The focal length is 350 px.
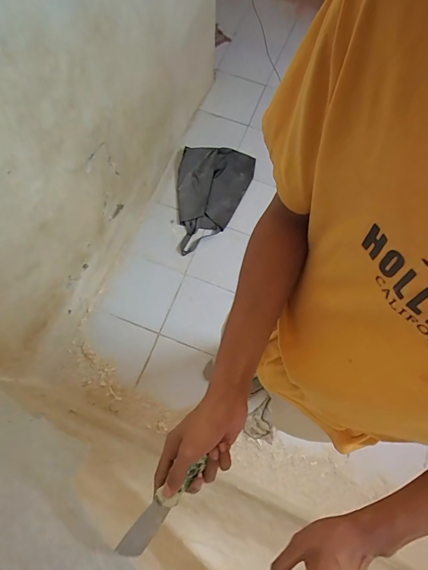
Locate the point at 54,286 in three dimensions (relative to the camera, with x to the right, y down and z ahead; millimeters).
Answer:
(-563, 6, 1231)

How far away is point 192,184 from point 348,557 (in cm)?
157.5

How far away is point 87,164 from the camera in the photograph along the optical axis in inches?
43.97

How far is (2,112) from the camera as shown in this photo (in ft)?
2.486

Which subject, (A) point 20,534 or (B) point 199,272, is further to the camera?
(B) point 199,272

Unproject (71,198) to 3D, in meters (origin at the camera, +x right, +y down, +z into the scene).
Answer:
(-0.459, -0.280, 1.118)

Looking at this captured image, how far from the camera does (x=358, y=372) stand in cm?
36.3

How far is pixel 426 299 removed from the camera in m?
0.265

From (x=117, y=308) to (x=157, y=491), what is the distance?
3.862 feet

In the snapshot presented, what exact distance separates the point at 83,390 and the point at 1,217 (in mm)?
810

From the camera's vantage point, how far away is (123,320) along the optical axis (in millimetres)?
1543

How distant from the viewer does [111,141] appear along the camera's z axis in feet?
4.009

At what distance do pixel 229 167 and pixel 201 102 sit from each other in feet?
1.401

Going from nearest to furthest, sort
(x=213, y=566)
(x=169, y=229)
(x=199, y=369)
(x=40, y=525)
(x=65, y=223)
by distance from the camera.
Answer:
1. (x=40, y=525)
2. (x=213, y=566)
3. (x=65, y=223)
4. (x=199, y=369)
5. (x=169, y=229)

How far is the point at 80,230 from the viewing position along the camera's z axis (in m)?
1.252

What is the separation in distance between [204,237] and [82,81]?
85.6 centimetres

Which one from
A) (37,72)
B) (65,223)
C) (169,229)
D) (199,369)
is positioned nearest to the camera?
(37,72)

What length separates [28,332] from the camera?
1.176m

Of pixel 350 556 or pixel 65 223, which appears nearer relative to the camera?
pixel 350 556

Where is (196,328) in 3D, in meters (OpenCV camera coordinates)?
(-0.079, 0.194, 1.547)

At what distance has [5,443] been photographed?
0.640 meters

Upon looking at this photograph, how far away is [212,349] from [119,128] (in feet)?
3.117

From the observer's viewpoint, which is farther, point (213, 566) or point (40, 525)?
point (213, 566)
